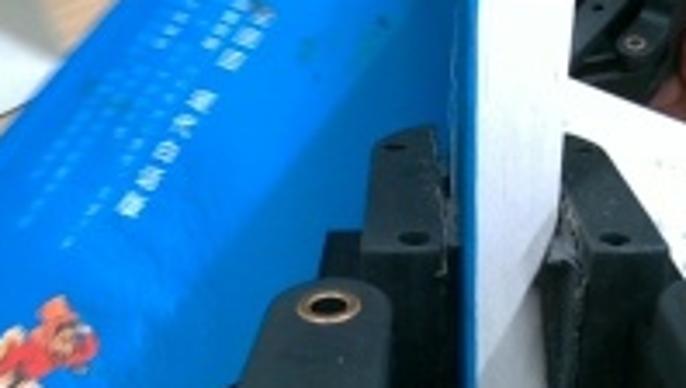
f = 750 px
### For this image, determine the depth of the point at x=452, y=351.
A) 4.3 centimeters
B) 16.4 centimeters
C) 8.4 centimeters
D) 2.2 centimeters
C) 8.4 centimeters

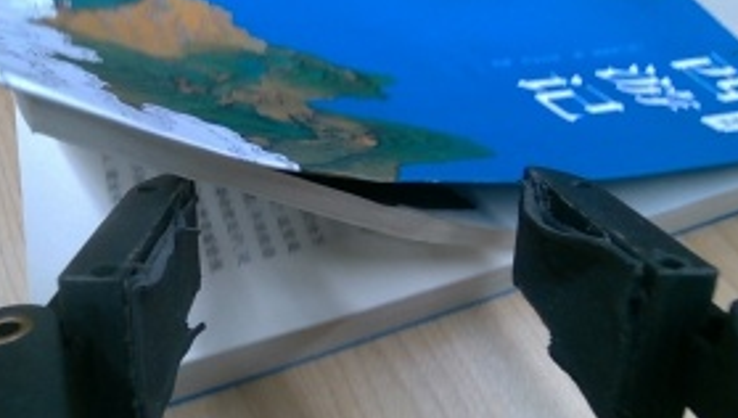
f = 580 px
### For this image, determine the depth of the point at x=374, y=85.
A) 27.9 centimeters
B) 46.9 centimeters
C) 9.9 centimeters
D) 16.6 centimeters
D) 16.6 centimeters

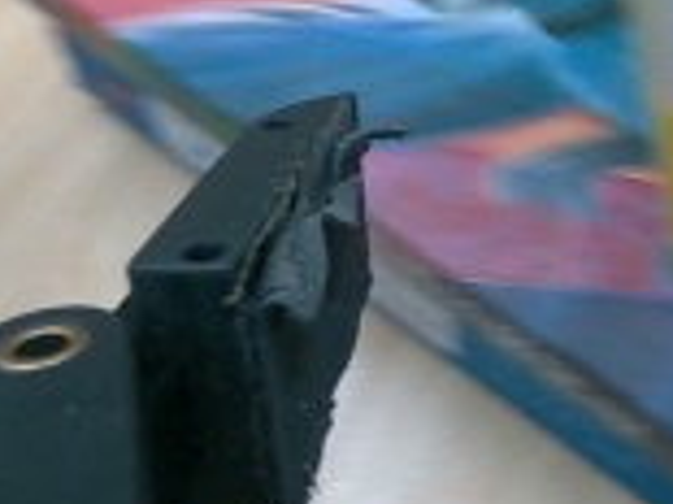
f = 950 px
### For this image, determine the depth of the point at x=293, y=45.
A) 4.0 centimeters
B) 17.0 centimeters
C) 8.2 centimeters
B) 17.0 centimeters

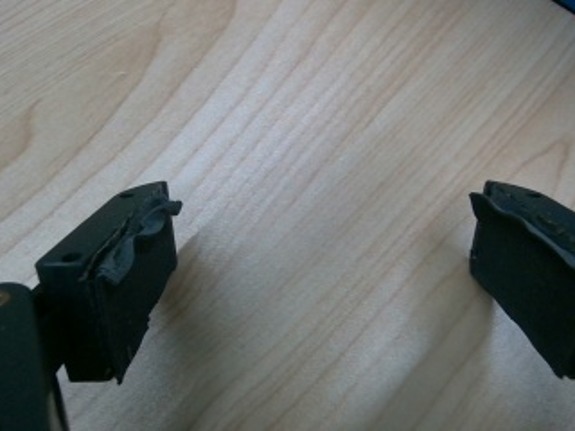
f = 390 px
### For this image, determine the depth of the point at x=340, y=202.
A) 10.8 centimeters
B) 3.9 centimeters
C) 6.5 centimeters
A) 10.8 centimeters

